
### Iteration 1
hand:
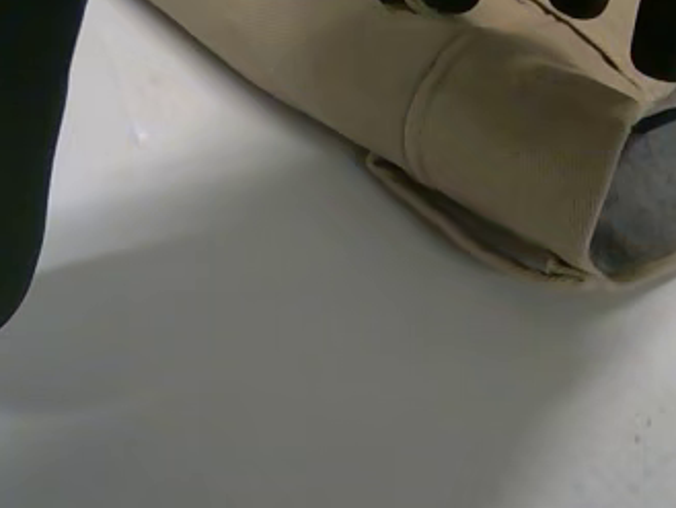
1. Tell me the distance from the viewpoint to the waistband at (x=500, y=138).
6.0 in
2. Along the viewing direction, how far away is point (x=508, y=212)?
6.1 in
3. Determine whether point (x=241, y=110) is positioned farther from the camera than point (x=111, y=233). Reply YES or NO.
YES
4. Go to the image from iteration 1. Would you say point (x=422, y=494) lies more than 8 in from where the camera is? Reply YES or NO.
NO

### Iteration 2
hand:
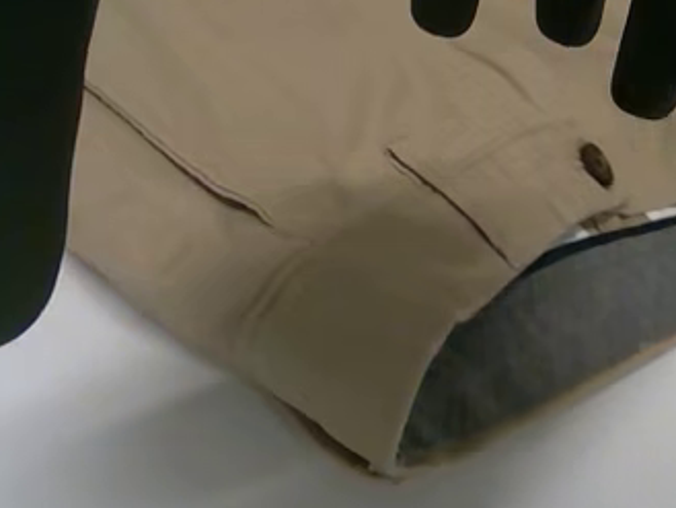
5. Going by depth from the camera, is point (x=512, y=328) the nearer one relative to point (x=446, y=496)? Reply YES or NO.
NO

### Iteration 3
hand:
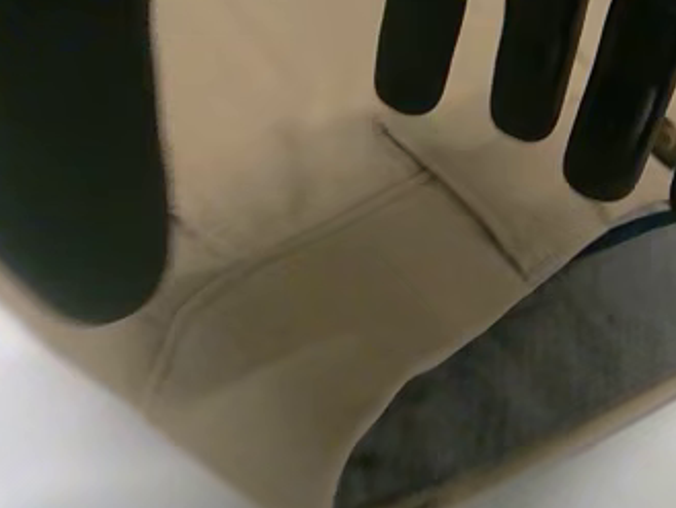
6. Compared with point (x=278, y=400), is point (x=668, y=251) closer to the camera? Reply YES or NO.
NO
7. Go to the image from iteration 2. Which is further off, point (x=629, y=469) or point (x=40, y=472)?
Point (x=629, y=469)
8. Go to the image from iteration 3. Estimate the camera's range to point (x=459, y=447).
6.4 in
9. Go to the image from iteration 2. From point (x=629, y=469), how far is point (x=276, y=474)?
4.1 in
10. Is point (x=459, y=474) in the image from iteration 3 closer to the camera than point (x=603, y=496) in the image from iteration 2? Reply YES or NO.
YES
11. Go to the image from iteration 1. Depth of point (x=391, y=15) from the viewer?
6.6 in
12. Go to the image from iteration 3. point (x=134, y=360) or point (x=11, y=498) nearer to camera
Point (x=11, y=498)
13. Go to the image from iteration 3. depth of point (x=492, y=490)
6.3 in
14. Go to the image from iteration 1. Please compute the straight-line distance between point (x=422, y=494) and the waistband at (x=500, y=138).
2.6 in
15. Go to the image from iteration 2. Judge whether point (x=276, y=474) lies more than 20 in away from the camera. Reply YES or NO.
NO
